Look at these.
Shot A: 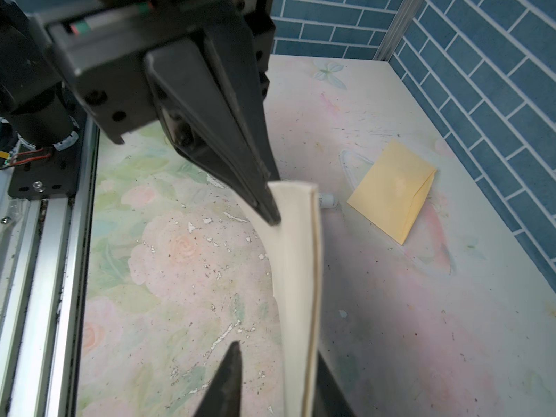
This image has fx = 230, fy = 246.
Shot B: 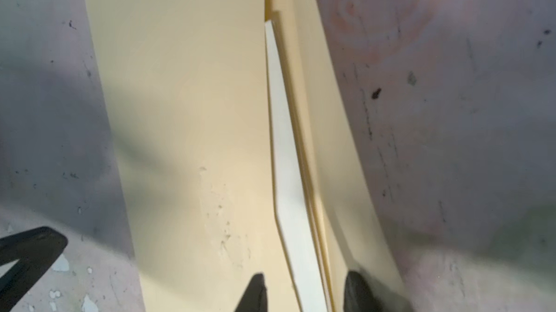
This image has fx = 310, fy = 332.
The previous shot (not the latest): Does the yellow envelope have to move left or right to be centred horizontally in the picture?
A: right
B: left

B

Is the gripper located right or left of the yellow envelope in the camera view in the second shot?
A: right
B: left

A

